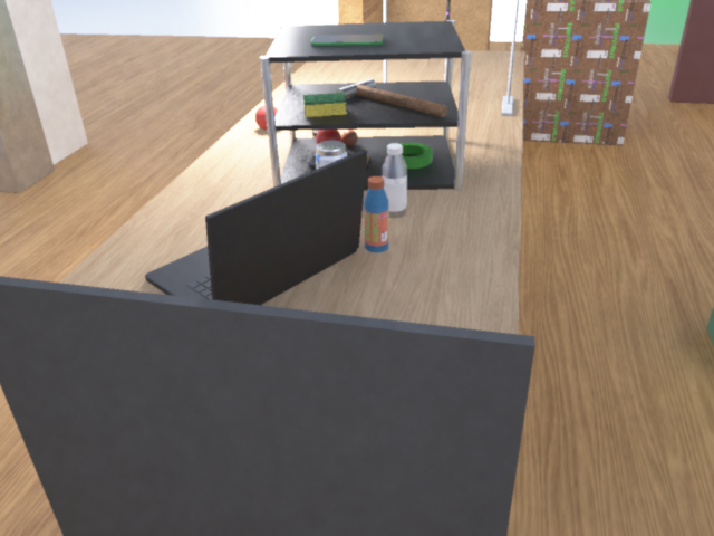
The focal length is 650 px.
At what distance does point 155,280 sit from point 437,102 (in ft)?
2.52

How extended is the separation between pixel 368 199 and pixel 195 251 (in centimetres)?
34.4

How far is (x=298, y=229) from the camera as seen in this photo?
1.06 metres

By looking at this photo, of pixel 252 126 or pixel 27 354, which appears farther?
pixel 252 126

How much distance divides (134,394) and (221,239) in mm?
285

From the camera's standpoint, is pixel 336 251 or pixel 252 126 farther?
pixel 252 126

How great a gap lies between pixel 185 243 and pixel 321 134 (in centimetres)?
50.7

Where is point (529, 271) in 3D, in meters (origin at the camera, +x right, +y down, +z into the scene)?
(0.639, 0.014, 2.404)

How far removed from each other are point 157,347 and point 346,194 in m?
0.41

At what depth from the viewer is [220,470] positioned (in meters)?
1.05

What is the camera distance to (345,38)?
1400 millimetres

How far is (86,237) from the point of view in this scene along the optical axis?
8.952 feet

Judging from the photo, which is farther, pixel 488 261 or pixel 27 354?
pixel 488 261

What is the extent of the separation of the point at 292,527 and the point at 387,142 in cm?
99.2

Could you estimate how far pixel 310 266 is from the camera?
3.730ft

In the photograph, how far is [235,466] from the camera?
40.60 inches

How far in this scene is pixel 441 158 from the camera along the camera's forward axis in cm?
158.5

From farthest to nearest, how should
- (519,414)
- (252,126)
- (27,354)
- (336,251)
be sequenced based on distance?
(252,126)
(336,251)
(27,354)
(519,414)

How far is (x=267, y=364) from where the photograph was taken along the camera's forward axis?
0.90 meters

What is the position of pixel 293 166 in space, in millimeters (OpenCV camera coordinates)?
(-153, -245, 1563)

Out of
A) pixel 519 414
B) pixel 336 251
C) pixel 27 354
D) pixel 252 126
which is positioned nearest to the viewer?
pixel 519 414

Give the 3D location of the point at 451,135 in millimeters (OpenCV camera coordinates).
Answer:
(255, -358, 1747)

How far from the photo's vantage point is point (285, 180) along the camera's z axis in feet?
4.91
